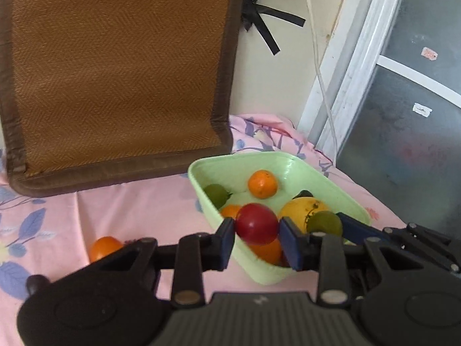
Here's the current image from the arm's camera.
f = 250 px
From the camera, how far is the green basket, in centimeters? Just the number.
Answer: 31.0
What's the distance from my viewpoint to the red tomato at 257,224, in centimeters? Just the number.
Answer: 14.0
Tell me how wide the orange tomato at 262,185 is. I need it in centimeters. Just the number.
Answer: 3.7
